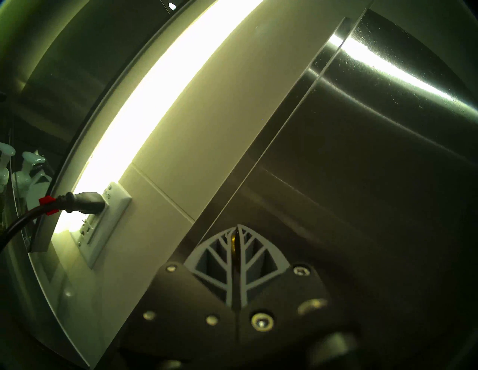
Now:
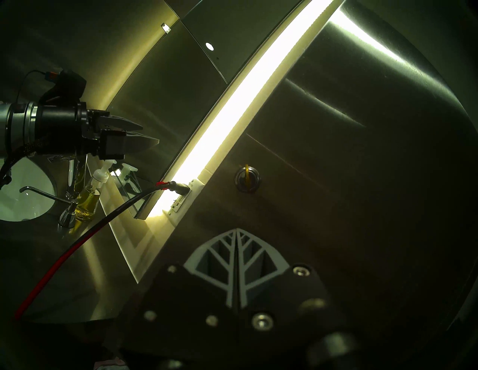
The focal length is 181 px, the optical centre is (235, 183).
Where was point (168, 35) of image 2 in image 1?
out of view
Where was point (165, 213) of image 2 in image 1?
[74, 241]
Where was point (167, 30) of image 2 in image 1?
out of view
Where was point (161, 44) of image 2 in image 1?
out of view
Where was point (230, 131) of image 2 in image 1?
[180, 94]
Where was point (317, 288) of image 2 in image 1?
on the gripper
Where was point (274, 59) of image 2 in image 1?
out of view
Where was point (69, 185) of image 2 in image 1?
out of view
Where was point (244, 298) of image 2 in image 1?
on the gripper
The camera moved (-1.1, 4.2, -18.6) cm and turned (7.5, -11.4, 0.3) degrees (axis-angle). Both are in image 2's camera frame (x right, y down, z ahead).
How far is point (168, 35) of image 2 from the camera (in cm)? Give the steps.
Same point in image 1: out of view, so can't triangulate
Estimated depth ≈ 79.1 cm
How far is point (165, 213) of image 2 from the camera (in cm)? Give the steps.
Same point in image 1: (74, 241)
Lens distortion: too large to triangulate
Estimated depth ≈ 43.9 cm
